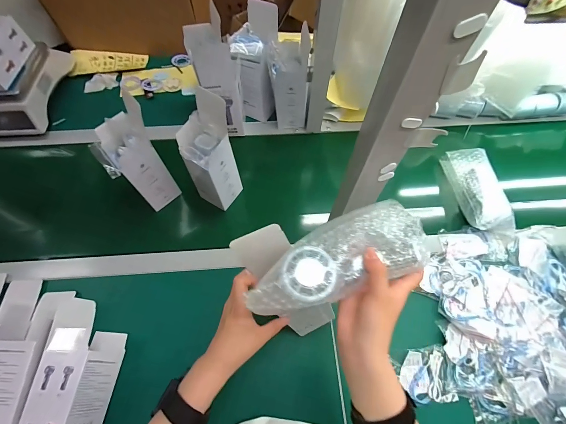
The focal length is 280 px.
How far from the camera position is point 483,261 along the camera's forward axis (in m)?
0.57

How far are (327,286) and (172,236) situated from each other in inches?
33.32

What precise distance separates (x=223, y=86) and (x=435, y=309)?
1.988 ft

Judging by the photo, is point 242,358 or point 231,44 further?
point 231,44

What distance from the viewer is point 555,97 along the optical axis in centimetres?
69.9

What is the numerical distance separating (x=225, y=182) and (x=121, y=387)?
405 millimetres

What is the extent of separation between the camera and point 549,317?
1.532ft

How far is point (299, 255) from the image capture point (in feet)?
0.97

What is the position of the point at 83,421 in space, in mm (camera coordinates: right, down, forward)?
(-295, 310, 413)

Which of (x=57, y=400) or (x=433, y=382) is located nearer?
(x=57, y=400)

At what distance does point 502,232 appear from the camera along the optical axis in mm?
597

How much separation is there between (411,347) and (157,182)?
1.877 feet

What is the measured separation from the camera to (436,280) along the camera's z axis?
54.1 cm

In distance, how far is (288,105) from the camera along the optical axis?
25.34 inches

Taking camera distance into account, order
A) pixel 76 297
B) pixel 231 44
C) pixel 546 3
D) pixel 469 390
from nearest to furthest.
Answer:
1. pixel 469 390
2. pixel 76 297
3. pixel 231 44
4. pixel 546 3

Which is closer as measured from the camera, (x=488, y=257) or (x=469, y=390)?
(x=469, y=390)

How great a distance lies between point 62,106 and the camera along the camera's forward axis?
758mm

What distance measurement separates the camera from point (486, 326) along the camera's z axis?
1.578 feet

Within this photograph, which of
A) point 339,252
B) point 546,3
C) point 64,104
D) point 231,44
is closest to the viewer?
point 339,252

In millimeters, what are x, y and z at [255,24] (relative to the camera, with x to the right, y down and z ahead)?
(-58, -388, 579)

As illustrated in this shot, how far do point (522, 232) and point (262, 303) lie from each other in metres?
0.61

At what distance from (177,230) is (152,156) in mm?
533

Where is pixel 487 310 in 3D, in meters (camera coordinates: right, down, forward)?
(0.363, 0.175, 0.496)
